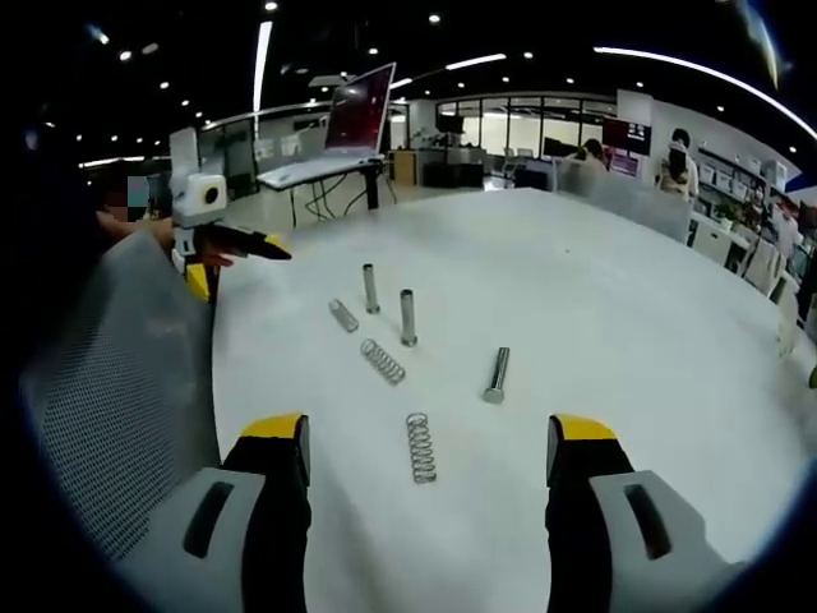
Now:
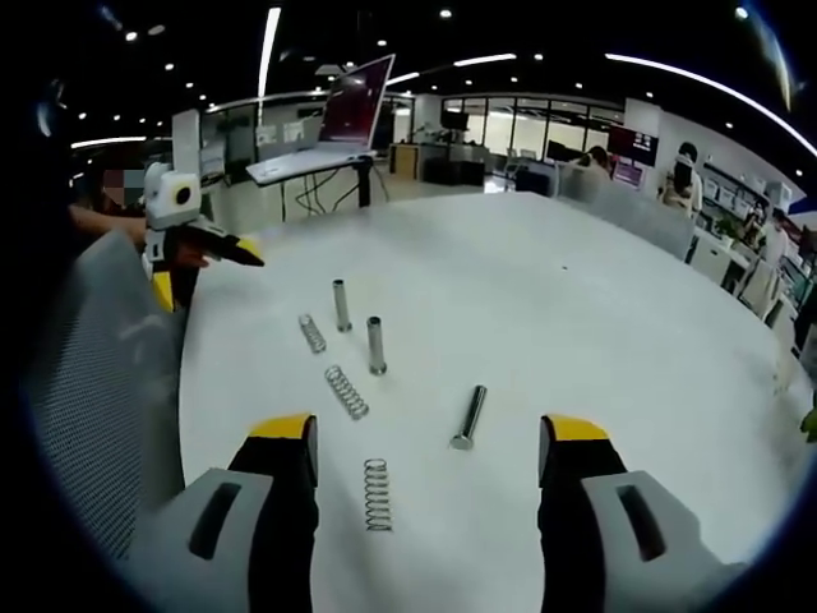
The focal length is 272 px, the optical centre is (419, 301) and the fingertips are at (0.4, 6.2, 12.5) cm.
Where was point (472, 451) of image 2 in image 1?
[503, 404]
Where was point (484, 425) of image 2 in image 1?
[510, 380]
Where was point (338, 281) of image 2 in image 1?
[368, 265]
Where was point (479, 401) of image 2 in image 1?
[503, 360]
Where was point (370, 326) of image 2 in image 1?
[403, 298]
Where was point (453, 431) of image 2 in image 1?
[484, 385]
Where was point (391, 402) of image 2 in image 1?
[425, 367]
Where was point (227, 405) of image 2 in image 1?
[264, 386]
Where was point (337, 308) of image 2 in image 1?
[367, 291]
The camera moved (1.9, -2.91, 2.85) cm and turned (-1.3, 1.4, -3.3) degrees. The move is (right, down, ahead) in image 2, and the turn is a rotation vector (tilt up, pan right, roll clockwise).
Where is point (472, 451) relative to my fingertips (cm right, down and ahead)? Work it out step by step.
Match in image 1: (503, 404)
Lens distortion: too large to triangulate
Depth ≈ 17.6 cm
Right of the camera ≈ 4.0 cm
Down from the camera ≈ 11.1 cm
From the fingertips = (right, down, depth) - fingertips = (4.0, 11.1, 17.6) - (0.4, 6.2, 12.5) = (3.6, 4.9, 5.1) cm
Between the fingers? no
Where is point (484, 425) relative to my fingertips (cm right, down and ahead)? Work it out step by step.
Match in image 1: (510, 380)
Lens distortion: too large to triangulate
Depth ≈ 19.4 cm
Right of the camera ≈ 5.2 cm
Down from the camera ≈ 9.8 cm
From the fingertips = (right, down, depth) - fingertips = (5.2, 9.8, 19.4) - (0.4, 6.2, 12.5) = (4.8, 3.6, 6.9) cm
Between the fingers? no
